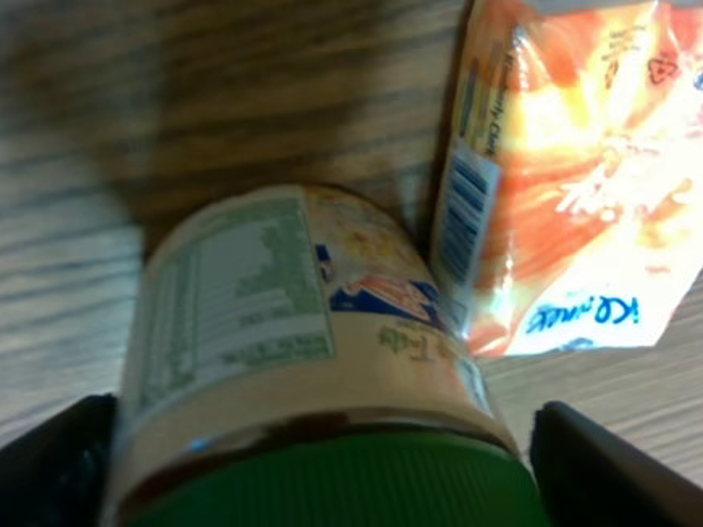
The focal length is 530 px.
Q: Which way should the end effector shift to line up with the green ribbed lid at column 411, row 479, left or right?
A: Right.
